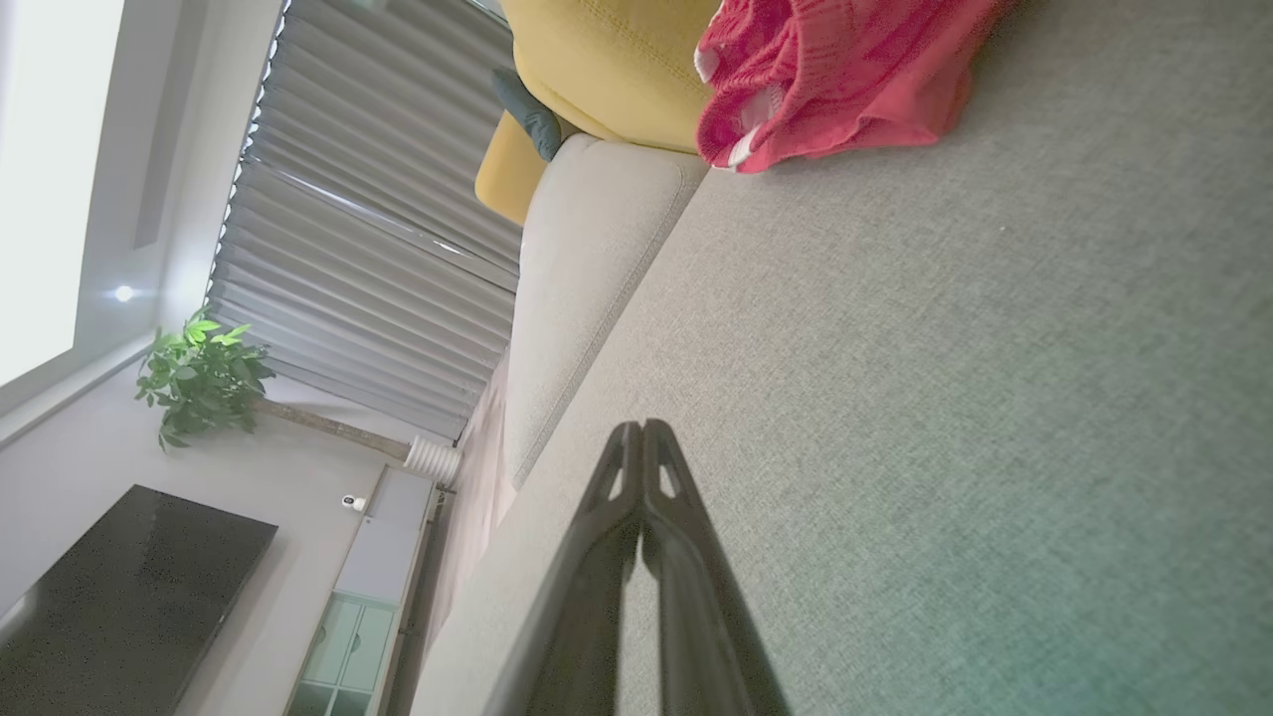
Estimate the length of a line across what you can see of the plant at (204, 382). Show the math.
Actual size ~ 64.8 cm
Edges: (179, 332), (228, 428)
Size in the image = sqrt((228 - 179)**2 + (428 - 332)**2) = 108 px
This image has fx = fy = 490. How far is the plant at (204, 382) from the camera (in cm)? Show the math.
Distance = focal length * actual size / size in the image = 490 * 64.8 / 108 = 294.0 cm
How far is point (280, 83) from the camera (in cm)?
297.9
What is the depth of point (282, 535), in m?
2.72
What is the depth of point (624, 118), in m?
0.84
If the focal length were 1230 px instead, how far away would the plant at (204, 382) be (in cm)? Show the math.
Distance = focal length * actual size / size in the image = 1230 * 64.8 / 108 = 738.0 cm
